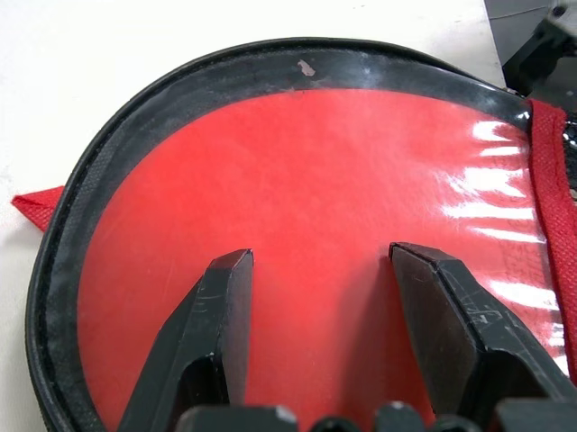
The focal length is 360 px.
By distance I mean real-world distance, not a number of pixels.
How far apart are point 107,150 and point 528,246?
0.144 metres

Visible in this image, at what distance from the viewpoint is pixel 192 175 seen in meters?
0.124

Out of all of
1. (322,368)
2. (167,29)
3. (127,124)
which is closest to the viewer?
(322,368)

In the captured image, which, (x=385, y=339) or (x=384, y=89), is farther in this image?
(x=384, y=89)

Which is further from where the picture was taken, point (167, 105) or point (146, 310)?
point (167, 105)

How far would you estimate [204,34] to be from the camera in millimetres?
177

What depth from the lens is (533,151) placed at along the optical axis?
4.99 inches

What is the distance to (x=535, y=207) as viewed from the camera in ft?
0.392

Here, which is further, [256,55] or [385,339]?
[256,55]

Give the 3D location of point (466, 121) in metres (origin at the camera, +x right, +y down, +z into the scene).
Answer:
(0.069, -0.037, 0.136)

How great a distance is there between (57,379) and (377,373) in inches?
3.23

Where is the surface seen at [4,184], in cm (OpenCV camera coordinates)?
(-10.8, -1.2, 13.3)

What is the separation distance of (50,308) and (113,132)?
0.062 meters

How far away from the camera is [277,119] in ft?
0.451

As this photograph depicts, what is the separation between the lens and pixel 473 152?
129mm

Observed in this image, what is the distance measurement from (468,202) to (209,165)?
0.297 ft

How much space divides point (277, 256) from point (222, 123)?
0.191 feet

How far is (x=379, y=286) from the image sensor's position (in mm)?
107

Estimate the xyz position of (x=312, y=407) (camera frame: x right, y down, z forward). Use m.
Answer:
(0.006, 0.050, 0.092)

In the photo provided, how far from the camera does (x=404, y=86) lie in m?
0.142

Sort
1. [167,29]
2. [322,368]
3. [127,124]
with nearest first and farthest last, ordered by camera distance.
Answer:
[322,368], [127,124], [167,29]

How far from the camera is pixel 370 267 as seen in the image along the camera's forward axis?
0.110 m
